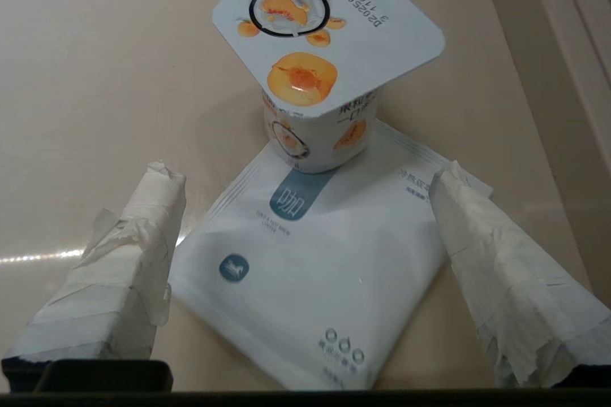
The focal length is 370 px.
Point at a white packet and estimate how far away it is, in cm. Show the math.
Pixel: (308, 260)
Endpoints: (251, 357), (385, 124)
Apparent span = √((385 − 251)² + (357 − 124)²) = 269 px
Real span ≈ 11.4 cm
Distance = focal length × real span / apparent span = 370 × 11.4 / 269 = 15.7 cm
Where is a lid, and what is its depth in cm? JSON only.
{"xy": [323, 50], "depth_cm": 11.0}
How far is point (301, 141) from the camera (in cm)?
13.0
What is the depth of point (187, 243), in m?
0.152
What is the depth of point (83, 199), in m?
0.163
